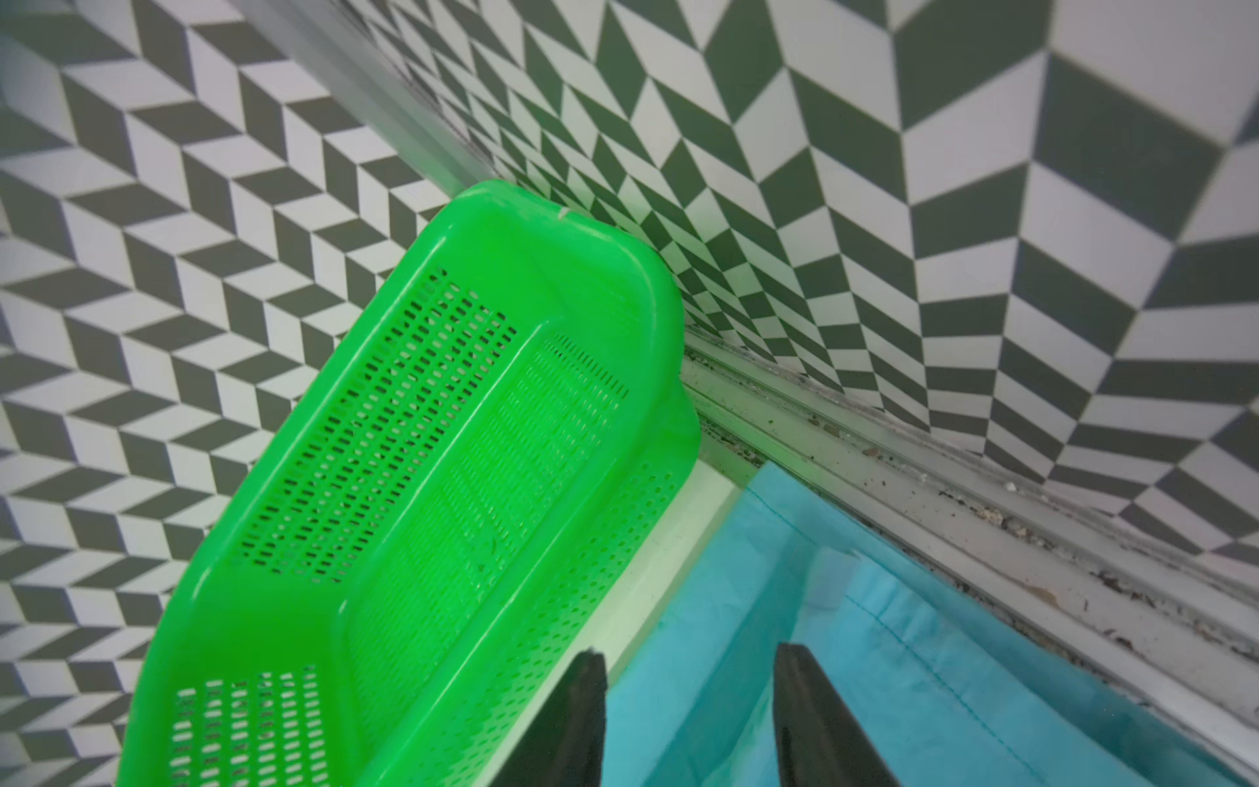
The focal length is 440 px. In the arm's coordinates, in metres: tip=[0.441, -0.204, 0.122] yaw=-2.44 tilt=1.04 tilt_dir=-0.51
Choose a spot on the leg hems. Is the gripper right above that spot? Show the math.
Leg hems: at (886, 648)
Going straight down, the gripper lands at: (797, 658)
Error right in the picture ~ 0.033 m
Error up in the picture ~ 0.003 m
Picture right, in the arm's axes = (cos(yaw), sin(yaw)) = (cos(-2.44), sin(-2.44)) = (-0.764, -0.645)
Picture up, in the arm's axes = (-sin(yaw), cos(yaw)) = (0.645, -0.764)
Move = error right * picture right + error up * picture up = 0.033 * (-0.764, -0.645) + 0.003 * (0.645, -0.764) = (-0.023, -0.024) m
Goal = tip + move = (0.441, -0.204) + (-0.023, -0.024) = (0.418, -0.228) m
Distance to move = sqrt((-0.023)**2 + (-0.024)**2) = 0.033 m
Lined up (within 0.02 m)? 0.033 >= 0.02, so no
